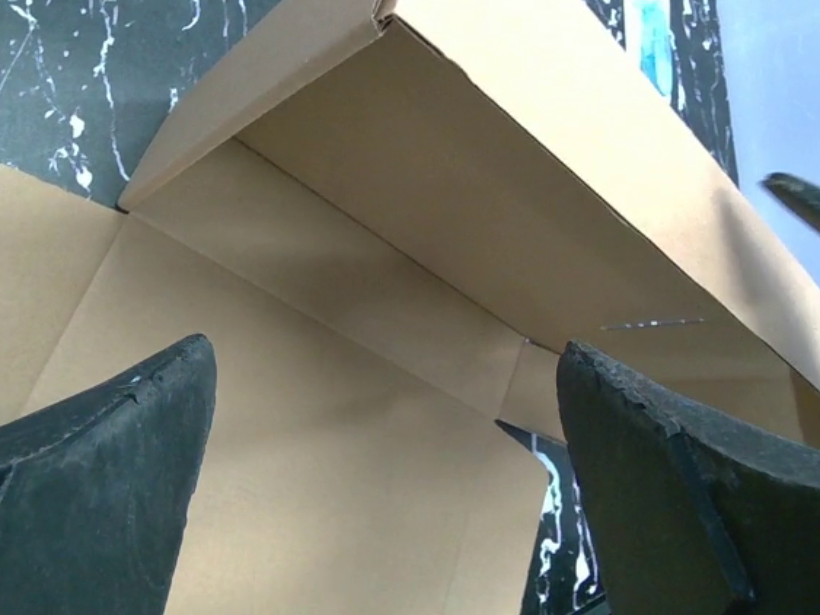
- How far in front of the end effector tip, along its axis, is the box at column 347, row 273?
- 13.4 cm ahead.
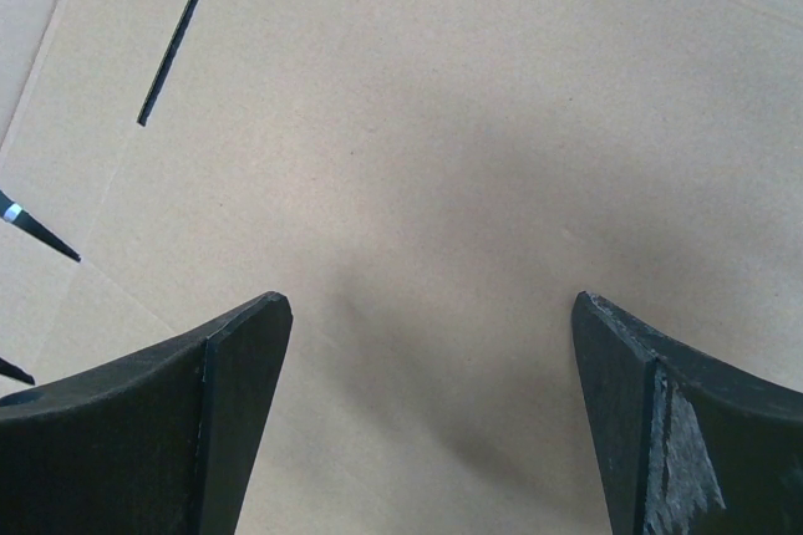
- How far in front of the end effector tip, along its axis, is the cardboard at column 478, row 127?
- 5.0 cm ahead.
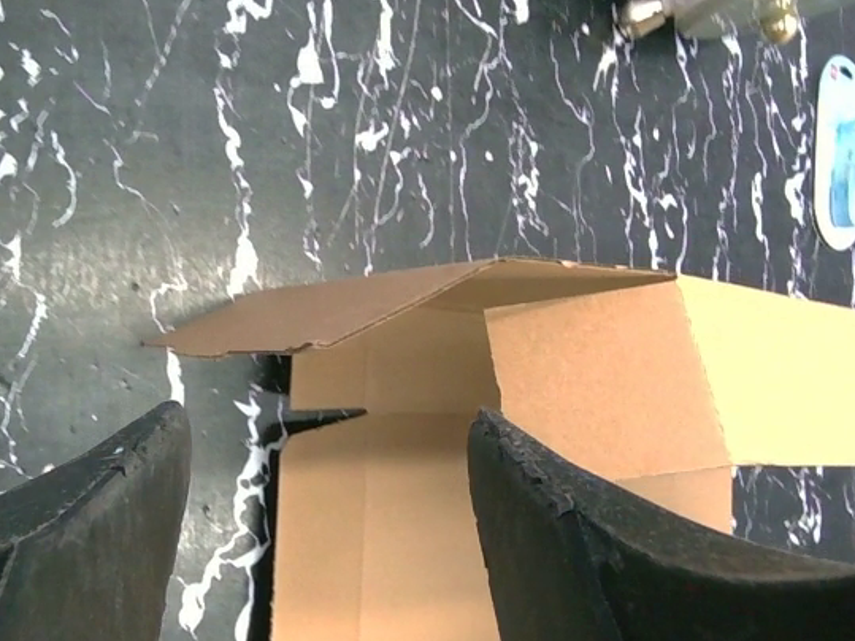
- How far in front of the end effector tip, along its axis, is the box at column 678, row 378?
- 3.2 cm ahead.
